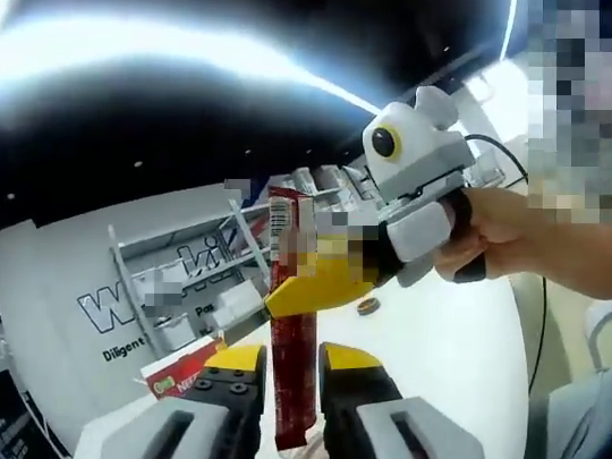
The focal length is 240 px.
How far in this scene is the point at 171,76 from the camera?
1.484 metres

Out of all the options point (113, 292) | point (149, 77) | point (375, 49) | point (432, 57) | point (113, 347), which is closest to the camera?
point (149, 77)

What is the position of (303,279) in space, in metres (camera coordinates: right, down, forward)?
(-0.001, 0.022, 0.102)

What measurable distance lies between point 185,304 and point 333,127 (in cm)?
377.9

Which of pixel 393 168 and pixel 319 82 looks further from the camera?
pixel 319 82

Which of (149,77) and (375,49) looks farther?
(375,49)

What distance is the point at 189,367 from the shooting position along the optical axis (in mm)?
465

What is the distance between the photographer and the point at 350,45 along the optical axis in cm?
215.1

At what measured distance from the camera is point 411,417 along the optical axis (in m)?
0.048

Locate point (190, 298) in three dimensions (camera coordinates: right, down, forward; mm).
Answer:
(-1385, 828, 2558)

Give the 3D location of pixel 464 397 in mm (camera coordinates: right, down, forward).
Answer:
(209, 216, 201)

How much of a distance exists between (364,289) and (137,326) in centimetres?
281.9

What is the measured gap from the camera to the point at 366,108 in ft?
11.623

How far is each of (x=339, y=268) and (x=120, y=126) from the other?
7.977 feet

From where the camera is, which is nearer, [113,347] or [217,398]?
[217,398]

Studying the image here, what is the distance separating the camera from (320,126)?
12.681 ft

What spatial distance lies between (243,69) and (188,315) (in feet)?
9.011

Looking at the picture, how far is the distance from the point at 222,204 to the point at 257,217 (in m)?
0.583

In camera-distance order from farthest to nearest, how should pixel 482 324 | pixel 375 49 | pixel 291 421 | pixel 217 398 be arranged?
1. pixel 375 49
2. pixel 482 324
3. pixel 291 421
4. pixel 217 398

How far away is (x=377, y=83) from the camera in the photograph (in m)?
3.182

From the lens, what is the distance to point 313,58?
2.157 meters

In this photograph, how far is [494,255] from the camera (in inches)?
5.45

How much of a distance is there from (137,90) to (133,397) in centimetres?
297.8
